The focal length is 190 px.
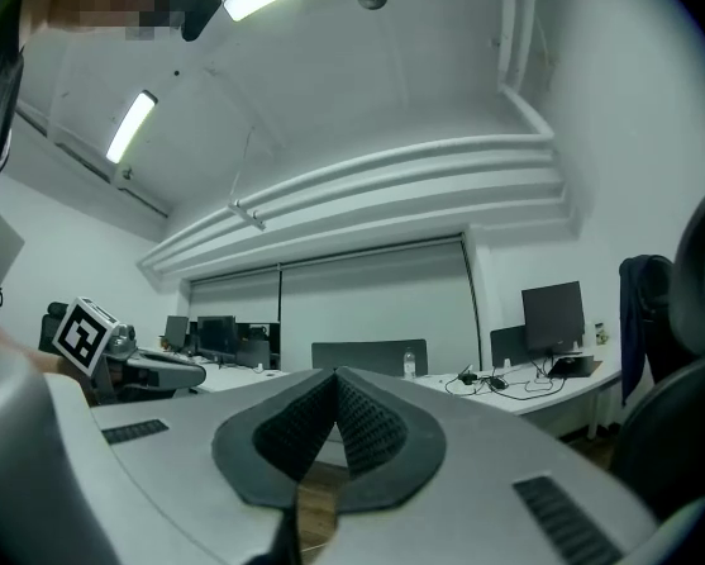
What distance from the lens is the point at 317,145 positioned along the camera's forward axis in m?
1.892

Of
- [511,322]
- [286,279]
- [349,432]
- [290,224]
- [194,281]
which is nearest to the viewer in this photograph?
[349,432]

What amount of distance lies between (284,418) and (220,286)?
2.732 m

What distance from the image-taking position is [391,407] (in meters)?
0.067

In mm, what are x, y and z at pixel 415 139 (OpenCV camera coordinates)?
(639, -1371, 1555)

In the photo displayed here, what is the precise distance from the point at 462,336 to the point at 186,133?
3799mm

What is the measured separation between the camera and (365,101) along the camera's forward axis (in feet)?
5.283

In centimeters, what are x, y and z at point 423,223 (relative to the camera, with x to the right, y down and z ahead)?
(56.2, -45.8, 142.9)

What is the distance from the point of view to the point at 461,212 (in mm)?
1372

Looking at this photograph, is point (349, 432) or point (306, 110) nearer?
point (349, 432)

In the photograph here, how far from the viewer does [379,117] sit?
1741 millimetres

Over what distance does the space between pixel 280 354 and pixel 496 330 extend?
179.9 cm

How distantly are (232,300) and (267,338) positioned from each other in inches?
29.55

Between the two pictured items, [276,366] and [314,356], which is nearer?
[314,356]

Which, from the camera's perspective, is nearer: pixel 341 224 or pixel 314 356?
pixel 314 356

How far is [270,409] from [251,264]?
2188mm

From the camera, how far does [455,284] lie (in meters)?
1.458

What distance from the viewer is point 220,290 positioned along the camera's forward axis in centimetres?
218.1

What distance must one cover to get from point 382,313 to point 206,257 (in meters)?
2.262

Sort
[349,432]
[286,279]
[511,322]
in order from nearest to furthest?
[349,432] → [511,322] → [286,279]

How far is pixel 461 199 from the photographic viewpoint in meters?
1.348

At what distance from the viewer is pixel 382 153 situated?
100.1 cm

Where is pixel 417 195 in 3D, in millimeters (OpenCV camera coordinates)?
(507, -665, 1371)
